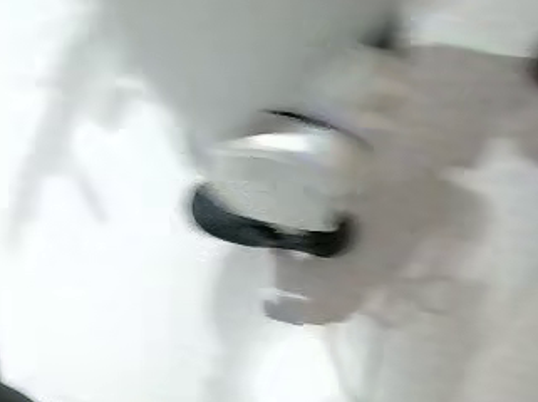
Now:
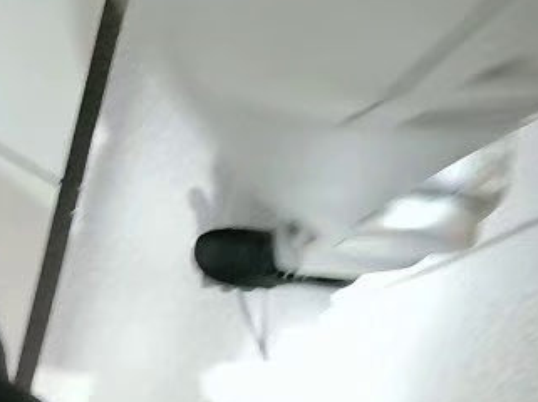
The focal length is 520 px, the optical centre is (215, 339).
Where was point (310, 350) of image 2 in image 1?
[110, 241]
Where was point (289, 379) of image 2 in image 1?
[89, 267]
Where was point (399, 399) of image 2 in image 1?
[192, 290]
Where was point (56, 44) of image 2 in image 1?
out of view
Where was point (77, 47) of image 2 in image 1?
out of view
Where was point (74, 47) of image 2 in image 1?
out of view
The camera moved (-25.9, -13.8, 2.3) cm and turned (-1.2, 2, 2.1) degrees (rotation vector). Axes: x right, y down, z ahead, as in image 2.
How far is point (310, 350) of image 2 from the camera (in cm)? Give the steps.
In image 1: (110, 241)
Lens distortion: small
With the camera's turn undone = (110, 241) rotated by (1.2, -2, -2.1) degrees = (87, 233)
Parallax in x = 87 − 310 = -223 px
Pixels from centre = 87 − 215 = -128 px
Depth = (focal length × move right − pixels from centre × move ahead) / parallax = (520 × (-25.9) − (-128) × 2.3) / (-223) = (-13468 − (-294.4)) / (-223) = -13173.6 / (-223) = 59.1 cm
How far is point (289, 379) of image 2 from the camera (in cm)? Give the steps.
In image 1: (89, 267)
Lens distortion: small
With the camera's turn undone = (89, 267) rotated by (1.2, -2, -2.1) degrees = (66, 260)
Parallax in x = 66 − 289 = -223 px
Pixels from centre = 66 − 215 = -149 px
Depth = (focal length × move right − pixels from centre × move ahead) / parallax = (520 × (-25.9) − (-149) × 2.3) / (-223) = (-13468 − (-342.7)) / (-223) = -13125.3 / (-223) = 58.9 cm
